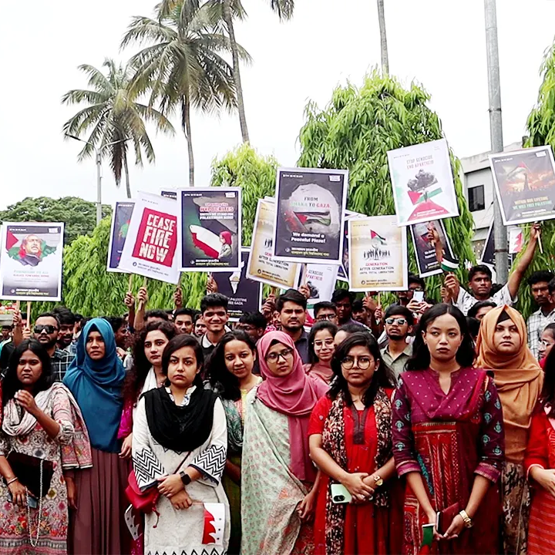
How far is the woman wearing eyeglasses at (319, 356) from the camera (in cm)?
526.6
